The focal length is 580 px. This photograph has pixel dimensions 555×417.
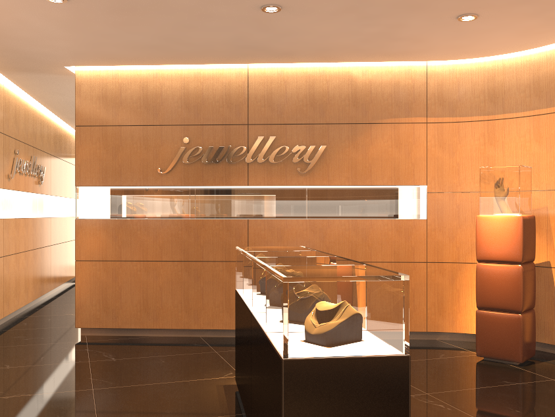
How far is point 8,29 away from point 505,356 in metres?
5.89

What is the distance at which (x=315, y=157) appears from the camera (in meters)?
7.01

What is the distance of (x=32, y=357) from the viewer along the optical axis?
19.9ft

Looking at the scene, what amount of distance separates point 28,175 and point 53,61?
285cm

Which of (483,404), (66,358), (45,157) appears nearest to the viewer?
(483,404)

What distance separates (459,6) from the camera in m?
5.14

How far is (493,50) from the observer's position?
6.51 meters

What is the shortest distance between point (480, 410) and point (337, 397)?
2.35m

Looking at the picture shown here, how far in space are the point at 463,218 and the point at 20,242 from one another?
6.27 meters

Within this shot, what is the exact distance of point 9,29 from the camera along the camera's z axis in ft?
18.6

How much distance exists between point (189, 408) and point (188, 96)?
3949 millimetres

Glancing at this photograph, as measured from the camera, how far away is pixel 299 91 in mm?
7085

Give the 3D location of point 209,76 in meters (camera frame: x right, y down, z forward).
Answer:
(-0.83, -1.61, 7.12)

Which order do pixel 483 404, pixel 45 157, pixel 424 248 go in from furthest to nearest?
pixel 45 157
pixel 424 248
pixel 483 404

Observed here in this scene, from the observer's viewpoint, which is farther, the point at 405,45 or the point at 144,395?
the point at 405,45

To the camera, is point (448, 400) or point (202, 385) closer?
point (448, 400)

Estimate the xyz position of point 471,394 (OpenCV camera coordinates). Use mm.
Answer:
(1621, 1557, 4912)

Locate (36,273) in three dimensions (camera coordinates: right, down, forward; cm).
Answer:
(-399, 107, 955)

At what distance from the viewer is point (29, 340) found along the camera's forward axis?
22.6 ft

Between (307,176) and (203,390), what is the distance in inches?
119

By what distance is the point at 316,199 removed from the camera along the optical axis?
7.07 meters

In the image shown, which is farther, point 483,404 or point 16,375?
point 16,375

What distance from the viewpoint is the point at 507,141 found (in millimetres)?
6740
